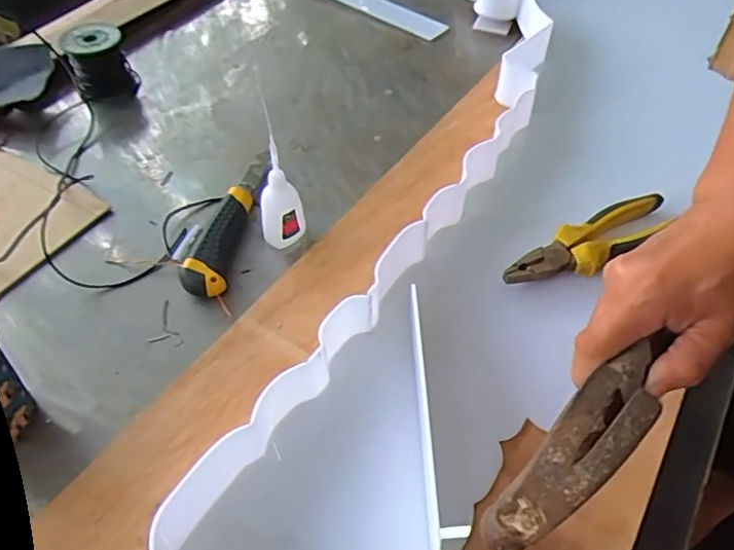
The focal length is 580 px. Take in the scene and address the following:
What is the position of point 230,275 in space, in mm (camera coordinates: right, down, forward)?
(-127, 0, 540)

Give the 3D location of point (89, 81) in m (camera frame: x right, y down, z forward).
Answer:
(-0.338, -0.236, 0.708)

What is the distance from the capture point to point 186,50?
0.789 m

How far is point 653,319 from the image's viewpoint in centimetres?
31.6

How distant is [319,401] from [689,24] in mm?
1152

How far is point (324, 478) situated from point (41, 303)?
12.07 inches

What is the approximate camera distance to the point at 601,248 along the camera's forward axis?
0.507 m

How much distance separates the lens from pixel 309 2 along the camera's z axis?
0.876 meters

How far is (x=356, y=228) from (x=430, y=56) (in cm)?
38.4

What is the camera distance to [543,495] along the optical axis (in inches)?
10.25

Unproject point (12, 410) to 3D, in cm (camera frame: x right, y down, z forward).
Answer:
(-25.7, 9.8, 42.3)

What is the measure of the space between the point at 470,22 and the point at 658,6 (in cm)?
49.5

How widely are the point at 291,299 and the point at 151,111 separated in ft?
1.194

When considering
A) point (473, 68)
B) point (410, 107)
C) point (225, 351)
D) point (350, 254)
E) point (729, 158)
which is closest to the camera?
point (729, 158)

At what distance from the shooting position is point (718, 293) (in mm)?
313

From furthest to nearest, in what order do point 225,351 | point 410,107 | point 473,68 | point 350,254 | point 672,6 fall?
point 672,6 → point 473,68 → point 410,107 → point 350,254 → point 225,351

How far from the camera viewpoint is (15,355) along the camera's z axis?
0.484 meters

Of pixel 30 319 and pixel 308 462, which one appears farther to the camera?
pixel 30 319

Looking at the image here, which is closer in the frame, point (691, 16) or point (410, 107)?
point (410, 107)

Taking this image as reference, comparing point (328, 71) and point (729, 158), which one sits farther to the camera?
point (328, 71)

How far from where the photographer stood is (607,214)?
1.758 feet

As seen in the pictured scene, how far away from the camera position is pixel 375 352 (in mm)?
471

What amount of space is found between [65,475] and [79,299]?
0.162m
